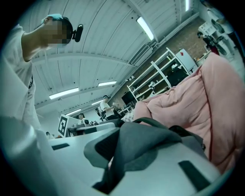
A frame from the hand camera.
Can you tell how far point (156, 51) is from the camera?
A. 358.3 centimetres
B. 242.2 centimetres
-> B
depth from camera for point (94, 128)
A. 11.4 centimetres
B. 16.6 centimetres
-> A
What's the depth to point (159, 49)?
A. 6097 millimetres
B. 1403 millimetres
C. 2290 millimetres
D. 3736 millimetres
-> C
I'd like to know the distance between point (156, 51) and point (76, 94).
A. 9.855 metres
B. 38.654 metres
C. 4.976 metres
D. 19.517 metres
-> C
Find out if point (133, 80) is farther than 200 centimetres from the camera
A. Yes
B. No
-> A
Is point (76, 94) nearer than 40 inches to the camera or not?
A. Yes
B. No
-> B
